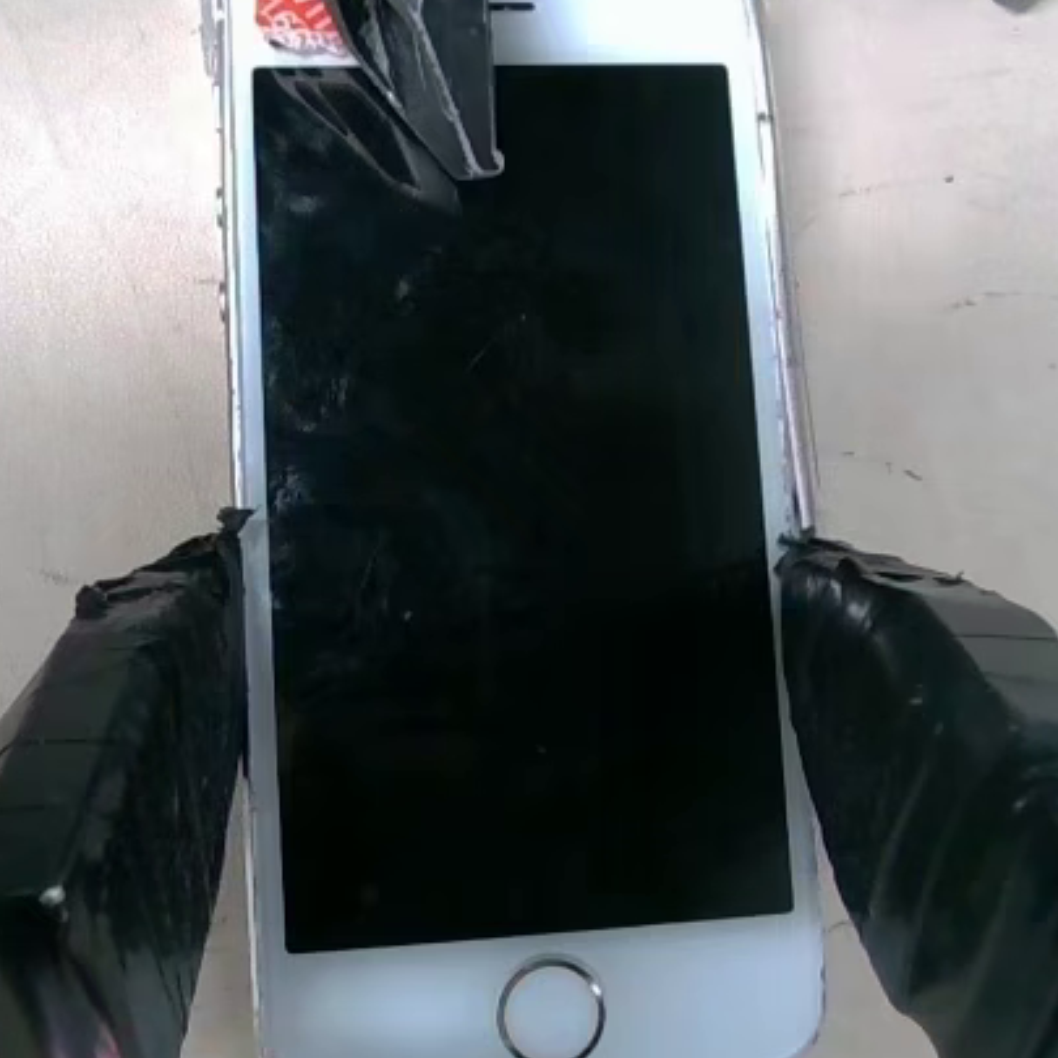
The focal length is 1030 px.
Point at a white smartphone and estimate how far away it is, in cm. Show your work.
Location: (534, 850)
Opposite edges: (246, 527), (793, 498)
Size in pixels = √((793 − 246)² + (527 − 498)²) = 548 px
Actual size ≈ 5.5 cm
Depth = focal length × actual size / size in pixels = 1030 × 5.5 / 548 = 10.3 cm
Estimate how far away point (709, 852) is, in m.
0.095
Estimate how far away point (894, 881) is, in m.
0.075
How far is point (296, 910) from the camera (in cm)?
9.3
